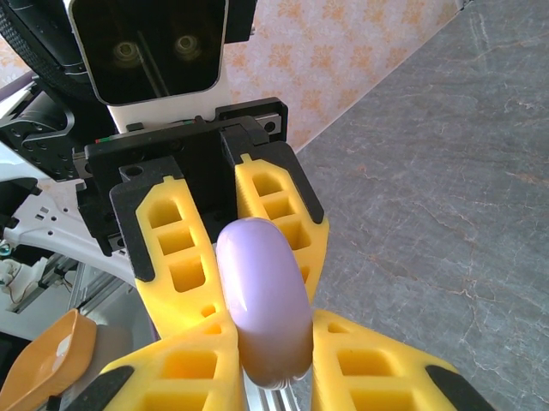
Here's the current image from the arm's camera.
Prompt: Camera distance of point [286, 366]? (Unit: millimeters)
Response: 79

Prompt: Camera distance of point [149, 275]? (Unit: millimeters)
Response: 102

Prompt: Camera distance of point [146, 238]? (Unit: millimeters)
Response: 108

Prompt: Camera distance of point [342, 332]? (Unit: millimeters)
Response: 78

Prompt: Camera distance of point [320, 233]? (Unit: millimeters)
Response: 121

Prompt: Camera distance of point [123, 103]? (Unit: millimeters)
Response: 117

